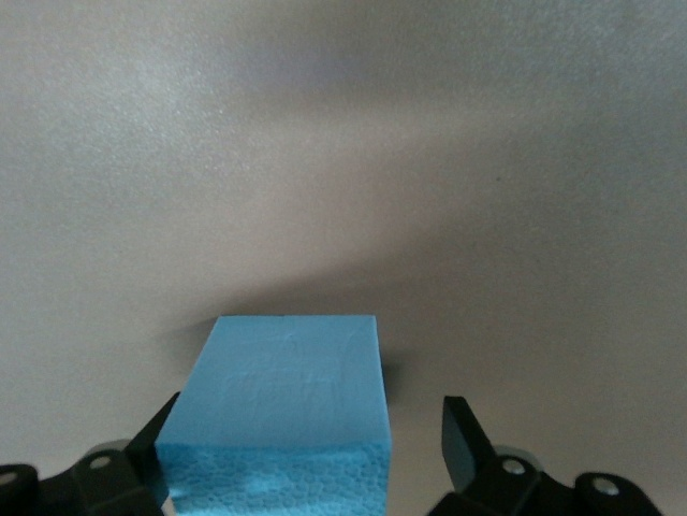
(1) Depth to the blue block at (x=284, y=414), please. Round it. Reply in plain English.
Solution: Depth: 11 centimeters.
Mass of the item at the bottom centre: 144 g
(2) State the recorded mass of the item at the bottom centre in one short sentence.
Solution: The item's recorded mass is 144 g.
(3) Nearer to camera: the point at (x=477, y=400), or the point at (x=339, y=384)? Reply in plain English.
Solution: The point at (x=339, y=384), I think.
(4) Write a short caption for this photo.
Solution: Blue block between black gripper jaws
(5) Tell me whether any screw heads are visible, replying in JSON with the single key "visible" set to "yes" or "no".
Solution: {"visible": "yes"}
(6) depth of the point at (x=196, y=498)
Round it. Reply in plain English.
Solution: Estimated at 11 centimeters.
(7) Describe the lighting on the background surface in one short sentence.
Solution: The light is soft and uneven, with a brighter patch at the upper left and blurred shadows near the middle.
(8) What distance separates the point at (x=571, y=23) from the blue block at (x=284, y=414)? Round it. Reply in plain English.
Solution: Roughly 13 centimeters in a straight line.
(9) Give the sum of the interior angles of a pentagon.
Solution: 540 degrees
